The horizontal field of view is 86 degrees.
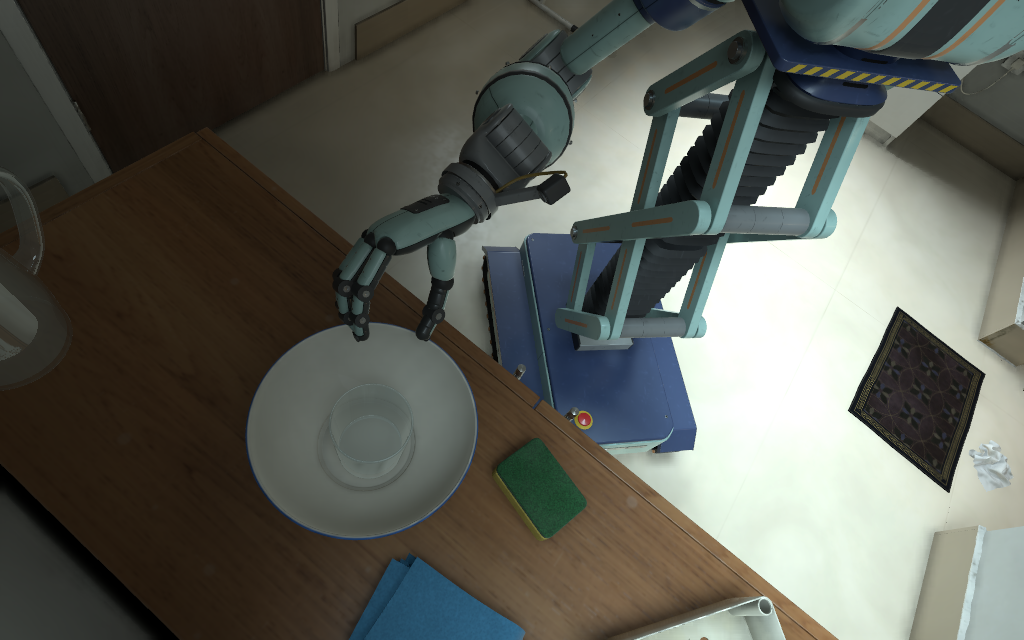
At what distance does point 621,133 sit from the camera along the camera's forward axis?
219.6cm

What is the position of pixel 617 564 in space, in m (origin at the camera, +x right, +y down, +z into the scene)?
(0.119, 0.276, 0.623)

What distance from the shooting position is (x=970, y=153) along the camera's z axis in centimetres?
274.9

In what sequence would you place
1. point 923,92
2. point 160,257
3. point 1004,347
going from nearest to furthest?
point 160,257
point 1004,347
point 923,92

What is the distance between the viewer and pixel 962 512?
5.692 ft

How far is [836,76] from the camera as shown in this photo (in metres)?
0.675

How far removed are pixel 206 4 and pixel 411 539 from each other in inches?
60.38

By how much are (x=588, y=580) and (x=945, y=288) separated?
7.718 ft

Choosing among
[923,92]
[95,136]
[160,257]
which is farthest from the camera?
[923,92]

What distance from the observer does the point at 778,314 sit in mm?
1942

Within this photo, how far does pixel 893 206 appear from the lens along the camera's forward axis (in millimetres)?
2395

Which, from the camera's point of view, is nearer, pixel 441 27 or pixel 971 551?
pixel 971 551

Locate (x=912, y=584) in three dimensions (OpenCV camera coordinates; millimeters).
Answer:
(1146, 757, 1579)

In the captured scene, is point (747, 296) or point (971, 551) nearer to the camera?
point (971, 551)

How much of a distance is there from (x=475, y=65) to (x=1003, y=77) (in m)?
2.408

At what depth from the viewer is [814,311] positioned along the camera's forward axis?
199.0cm

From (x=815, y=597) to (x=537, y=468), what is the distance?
1.317 metres

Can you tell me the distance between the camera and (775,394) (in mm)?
1777

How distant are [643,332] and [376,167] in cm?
110.2

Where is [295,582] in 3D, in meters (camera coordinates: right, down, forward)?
(-0.213, 0.258, 0.542)

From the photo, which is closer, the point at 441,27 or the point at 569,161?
the point at 569,161

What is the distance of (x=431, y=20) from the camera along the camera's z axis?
7.366 feet

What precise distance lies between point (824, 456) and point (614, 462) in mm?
1353
